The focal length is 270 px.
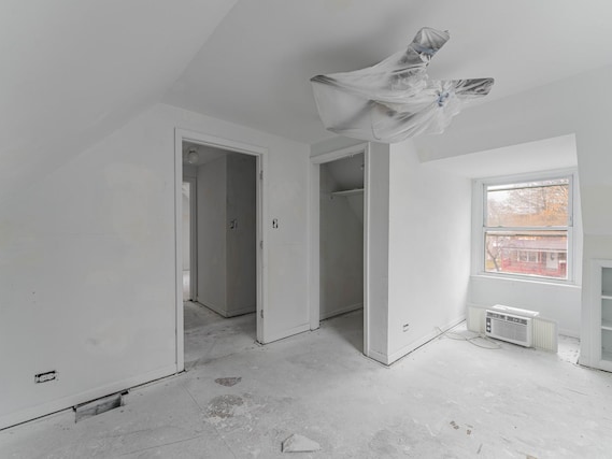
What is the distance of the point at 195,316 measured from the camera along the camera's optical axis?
3.73 meters

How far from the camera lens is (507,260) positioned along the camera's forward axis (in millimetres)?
3587

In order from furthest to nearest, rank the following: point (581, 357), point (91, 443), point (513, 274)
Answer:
point (513, 274) → point (581, 357) → point (91, 443)

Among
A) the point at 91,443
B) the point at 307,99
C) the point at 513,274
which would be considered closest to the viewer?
the point at 91,443

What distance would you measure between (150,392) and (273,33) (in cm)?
250

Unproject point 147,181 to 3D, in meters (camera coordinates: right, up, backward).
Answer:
(-1.24, 0.38, -2.13)

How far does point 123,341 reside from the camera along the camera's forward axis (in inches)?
79.7

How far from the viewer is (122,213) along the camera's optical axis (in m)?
2.02

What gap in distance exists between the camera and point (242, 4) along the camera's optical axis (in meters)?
1.22

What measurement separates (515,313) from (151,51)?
12.3 ft

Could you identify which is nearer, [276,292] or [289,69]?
[289,69]

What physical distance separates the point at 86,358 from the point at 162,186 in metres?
1.34

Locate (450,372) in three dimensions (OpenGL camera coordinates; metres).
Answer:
(1.22, -1.21, -2.35)

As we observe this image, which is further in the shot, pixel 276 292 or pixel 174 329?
pixel 276 292

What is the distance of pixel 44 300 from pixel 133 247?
594 millimetres

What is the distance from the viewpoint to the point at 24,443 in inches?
60.3

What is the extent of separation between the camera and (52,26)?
69 centimetres

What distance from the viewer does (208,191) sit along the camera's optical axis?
409 centimetres

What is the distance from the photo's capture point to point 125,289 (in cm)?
204

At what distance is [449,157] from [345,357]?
215 cm

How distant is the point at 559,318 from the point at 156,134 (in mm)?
4514

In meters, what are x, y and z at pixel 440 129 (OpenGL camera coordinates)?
(0.92, 0.69, -1.90)

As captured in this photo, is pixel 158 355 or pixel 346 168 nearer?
pixel 158 355
